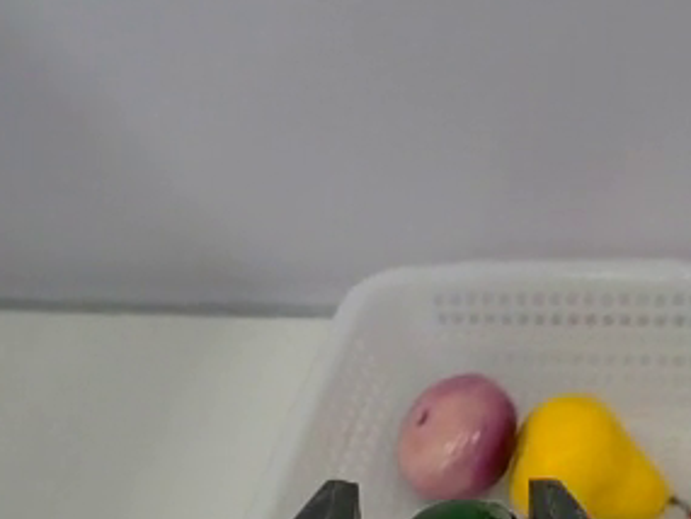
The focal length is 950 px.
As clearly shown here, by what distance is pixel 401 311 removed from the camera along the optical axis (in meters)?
0.591

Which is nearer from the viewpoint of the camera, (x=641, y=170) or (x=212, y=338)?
(x=641, y=170)

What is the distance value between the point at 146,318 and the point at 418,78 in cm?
33.1

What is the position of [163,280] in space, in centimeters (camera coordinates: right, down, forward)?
(-14.8, 1.9, 81.3)

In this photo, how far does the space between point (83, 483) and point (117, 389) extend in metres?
0.091

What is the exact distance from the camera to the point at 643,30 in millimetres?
534

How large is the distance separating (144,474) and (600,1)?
16.81 inches

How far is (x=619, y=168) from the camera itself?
0.597m

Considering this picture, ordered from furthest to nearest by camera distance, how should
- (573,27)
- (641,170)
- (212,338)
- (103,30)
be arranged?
(212,338)
(103,30)
(641,170)
(573,27)

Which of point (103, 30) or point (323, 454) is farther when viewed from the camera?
point (103, 30)

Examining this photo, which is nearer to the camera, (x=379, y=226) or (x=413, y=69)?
(x=413, y=69)

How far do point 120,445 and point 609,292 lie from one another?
0.369 m

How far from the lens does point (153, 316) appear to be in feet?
2.649

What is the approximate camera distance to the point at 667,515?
514 mm

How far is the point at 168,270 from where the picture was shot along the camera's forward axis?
31.54 inches

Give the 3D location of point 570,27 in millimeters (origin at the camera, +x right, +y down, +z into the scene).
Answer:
(129, -132, 548)

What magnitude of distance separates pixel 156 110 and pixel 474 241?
23.8cm

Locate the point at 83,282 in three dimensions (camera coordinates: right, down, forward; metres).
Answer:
(-0.220, 0.022, 0.847)

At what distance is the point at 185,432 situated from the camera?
0.689 metres

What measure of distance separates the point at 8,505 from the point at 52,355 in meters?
0.154

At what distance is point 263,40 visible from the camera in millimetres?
626

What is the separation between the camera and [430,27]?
579 mm

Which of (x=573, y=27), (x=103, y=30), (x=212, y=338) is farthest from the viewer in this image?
(x=212, y=338)
